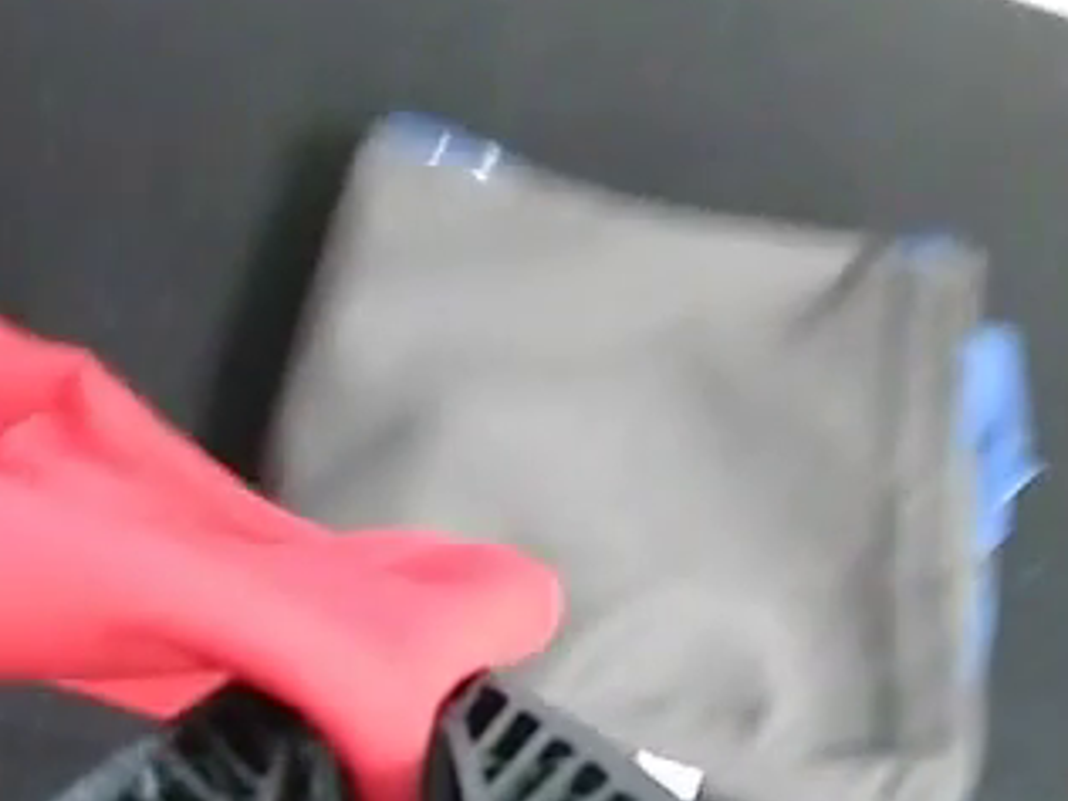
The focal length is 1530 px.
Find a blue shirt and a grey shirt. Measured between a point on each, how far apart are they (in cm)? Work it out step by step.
Blue shirt: at (998, 417), depth ≈ 42.6 cm
Grey shirt: at (633, 505), depth ≈ 37.0 cm
Offset in the image plane ≈ 11.0 cm
Depth offset = 42.6 - 37.0 = 5.6 cm
Total distance = sqrt(offset in the image plane^2 + depth offset^2) = sqrt(11.0^2 + 5.6^2) = 12.3 cm
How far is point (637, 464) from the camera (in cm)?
37.6
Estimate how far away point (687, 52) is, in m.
0.468
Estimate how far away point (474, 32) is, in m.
0.447
